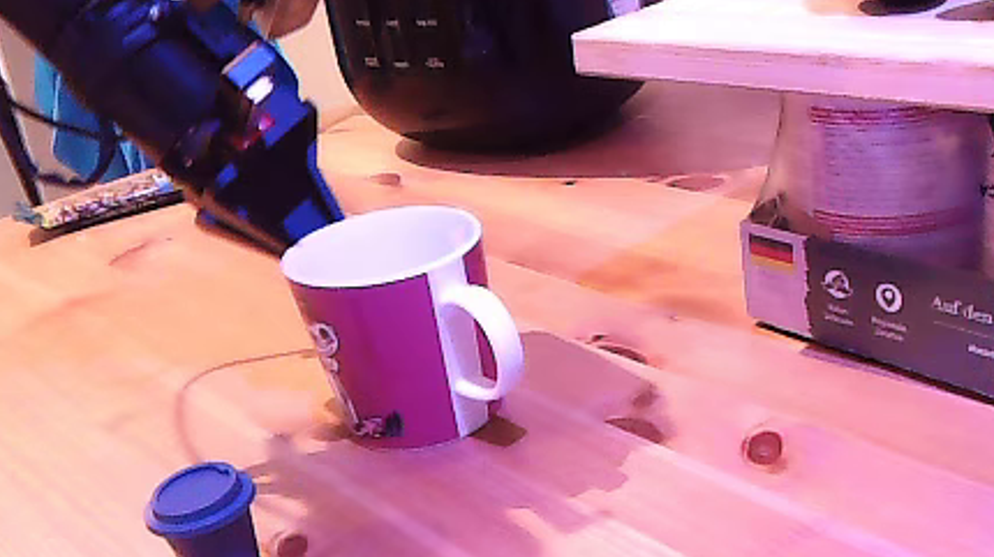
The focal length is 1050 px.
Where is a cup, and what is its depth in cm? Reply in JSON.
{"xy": [398, 322], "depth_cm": 42.7}
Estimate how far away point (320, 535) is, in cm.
42.2
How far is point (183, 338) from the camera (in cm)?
60.5
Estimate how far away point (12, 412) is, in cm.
55.3
